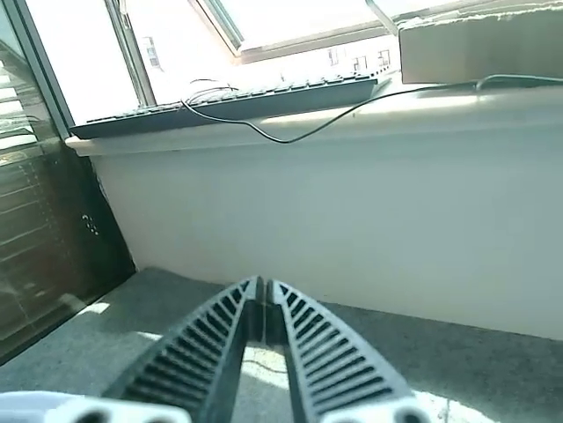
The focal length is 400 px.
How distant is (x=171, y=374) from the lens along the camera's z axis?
0.084 meters

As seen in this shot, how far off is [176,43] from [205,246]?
1.485 feet

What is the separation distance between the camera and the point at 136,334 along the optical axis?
58.4 centimetres

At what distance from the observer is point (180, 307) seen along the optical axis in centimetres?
62.3

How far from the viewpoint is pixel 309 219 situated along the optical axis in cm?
50.5

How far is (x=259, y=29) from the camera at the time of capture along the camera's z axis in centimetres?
87.0

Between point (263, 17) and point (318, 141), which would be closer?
point (318, 141)

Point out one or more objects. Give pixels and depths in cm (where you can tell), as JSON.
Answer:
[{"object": "cable", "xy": [299, 137]}, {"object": "keyboard", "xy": [230, 96], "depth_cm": 45.9}, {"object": "pale wall", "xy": [352, 212], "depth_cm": 46.7}, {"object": "sill", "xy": [457, 106], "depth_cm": 33.3}]

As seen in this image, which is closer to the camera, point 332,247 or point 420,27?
point 420,27

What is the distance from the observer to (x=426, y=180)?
403mm

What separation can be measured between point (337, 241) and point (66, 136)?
47.6cm

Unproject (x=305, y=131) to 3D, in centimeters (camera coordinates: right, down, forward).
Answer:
(1.4, -8.1, 40.3)

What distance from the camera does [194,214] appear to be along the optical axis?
0.613 meters

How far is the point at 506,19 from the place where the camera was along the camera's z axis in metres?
0.305

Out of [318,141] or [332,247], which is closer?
[318,141]

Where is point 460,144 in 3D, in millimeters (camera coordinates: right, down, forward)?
(157, -62, 369)

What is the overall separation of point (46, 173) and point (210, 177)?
302 mm

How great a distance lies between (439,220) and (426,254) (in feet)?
0.154
